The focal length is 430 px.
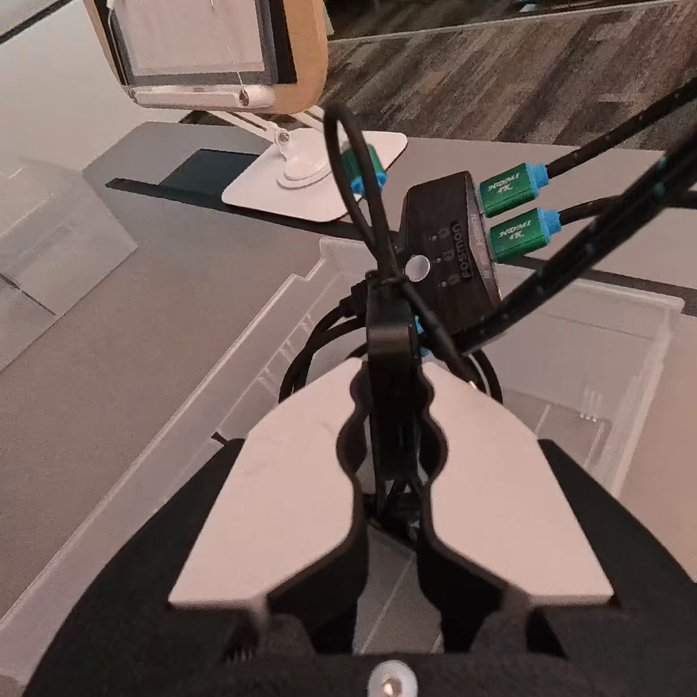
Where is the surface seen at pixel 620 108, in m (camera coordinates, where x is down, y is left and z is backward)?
(-0.898, -1.043, -1.609)

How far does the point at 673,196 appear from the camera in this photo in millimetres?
70

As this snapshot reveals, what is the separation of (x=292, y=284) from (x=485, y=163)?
29.7 centimetres

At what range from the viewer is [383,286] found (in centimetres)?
14.1

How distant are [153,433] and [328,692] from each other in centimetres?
39.2

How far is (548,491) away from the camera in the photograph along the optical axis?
0.245 feet

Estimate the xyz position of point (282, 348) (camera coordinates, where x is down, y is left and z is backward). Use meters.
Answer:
(0.002, 0.040, -0.286)

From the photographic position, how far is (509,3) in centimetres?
261.5

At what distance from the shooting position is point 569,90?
182.2 cm

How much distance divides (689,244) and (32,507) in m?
0.581

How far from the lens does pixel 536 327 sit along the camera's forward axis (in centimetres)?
24.3

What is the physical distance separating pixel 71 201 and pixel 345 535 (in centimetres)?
60.7

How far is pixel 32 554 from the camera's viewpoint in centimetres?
36.4

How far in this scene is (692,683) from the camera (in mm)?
45

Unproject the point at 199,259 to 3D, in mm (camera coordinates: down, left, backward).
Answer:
(-101, 173, -555)

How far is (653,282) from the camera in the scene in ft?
0.970
